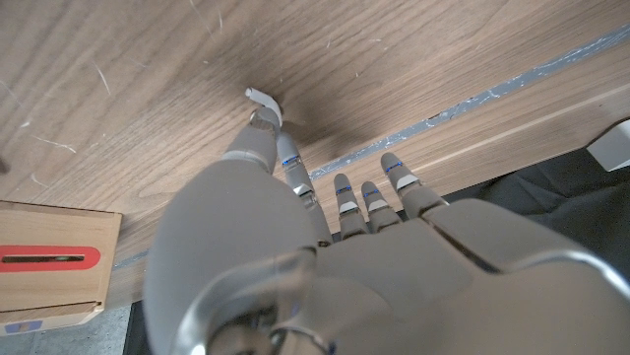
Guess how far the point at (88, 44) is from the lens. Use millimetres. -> 105 mm, roughly.
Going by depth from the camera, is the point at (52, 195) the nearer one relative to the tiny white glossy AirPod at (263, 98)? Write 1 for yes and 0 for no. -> 0
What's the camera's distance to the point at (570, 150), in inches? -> Close to 13.9 in.
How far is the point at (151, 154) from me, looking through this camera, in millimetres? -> It's about 174 mm away.
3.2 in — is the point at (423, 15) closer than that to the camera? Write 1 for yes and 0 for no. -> 0
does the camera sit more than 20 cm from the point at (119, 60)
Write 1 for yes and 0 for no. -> 0
